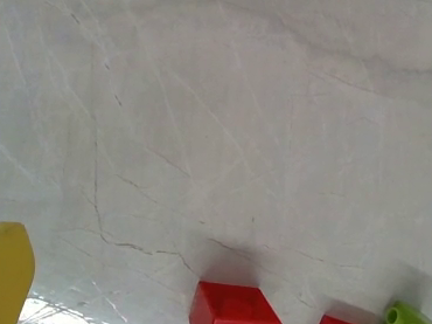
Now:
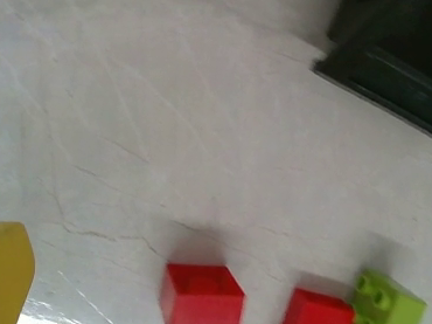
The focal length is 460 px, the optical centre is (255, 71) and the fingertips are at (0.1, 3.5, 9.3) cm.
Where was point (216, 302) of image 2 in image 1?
out of view
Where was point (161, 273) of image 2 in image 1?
[193, 291]
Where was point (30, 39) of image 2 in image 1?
[84, 42]
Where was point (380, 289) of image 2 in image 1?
out of view
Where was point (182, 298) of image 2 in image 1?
[217, 321]
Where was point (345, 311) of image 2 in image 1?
out of view
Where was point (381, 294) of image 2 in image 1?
out of view
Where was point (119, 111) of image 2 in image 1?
[166, 123]
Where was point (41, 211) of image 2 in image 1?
[80, 218]
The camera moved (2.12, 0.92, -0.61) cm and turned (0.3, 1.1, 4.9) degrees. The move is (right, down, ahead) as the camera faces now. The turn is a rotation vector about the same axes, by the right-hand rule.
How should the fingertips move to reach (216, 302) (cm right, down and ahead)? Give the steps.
In image 1: out of view, so can't triangulate
Estimated depth ≈ 19.7 cm
Right of the camera = (x − centre x) × depth ÷ focal length = (216 − 255) × 19.7 ÷ 460 = -1.7 cm
Down from the camera = (y − centre y) × depth ÷ focal length = (302 − 71) × 19.7 ÷ 460 = 9.9 cm
From the fingertips = (right, down, depth) − fingertips = (-1.7, 9.9, 19.7) − (0.1, 3.5, 9.3) = (-1.8, 6.4, 10.4) cm
Would closing now pinch that exact spot? no
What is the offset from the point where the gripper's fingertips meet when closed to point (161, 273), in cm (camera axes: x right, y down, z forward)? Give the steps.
In image 1: (193, 291)
Lens distortion: small
Corrected for the turn = (193, 291) rotated by (-0.3, -1.1, -4.9) degrees = (203, 299)
Disparity in x = 203 − 161 = 42 px
Pixels from centre = 203 − 255 = -52 px
Depth = (focal length × move right − pixels from centre × move ahead) ÷ disparity = (460 × 2.12 − (-52) × (-0.61)) ÷ 42 = (975.2 − 31.72) ÷ 42 = 943.48 ÷ 42 = 22.5 cm
Right of the camera = (x − centre x) × depth ÷ focal length = (161 − 255) × 22.5 ÷ 460 = -4.6 cm
Down from the camera = (y − centre y) × depth ÷ focal length = (273 − 71) × 22.5 ÷ 460 = 9.9 cm
From the fingertips = (right, down, depth) − fingertips = (-4.6, 9.9, 22.5) − (0.1, 3.5, 9.3) = (-4.7, 6.4, 13.2) cm
Would closing now pinch that exact spot? no
